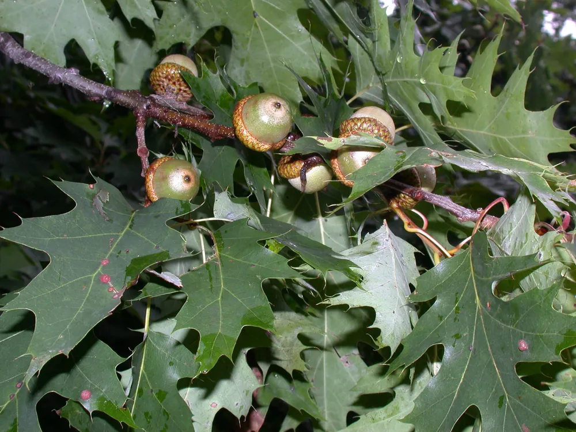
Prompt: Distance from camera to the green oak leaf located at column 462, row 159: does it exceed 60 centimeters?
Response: Nope

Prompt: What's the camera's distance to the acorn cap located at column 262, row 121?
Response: Approximately 27.4 centimeters

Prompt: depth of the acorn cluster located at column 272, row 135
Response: Approximately 27.7 centimeters

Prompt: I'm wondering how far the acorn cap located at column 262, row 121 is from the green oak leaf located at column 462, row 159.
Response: Approximately 7.4 centimeters

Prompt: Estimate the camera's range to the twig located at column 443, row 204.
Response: Approximately 28.7 centimeters

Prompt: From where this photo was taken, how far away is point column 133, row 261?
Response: Approximately 25.1 centimeters

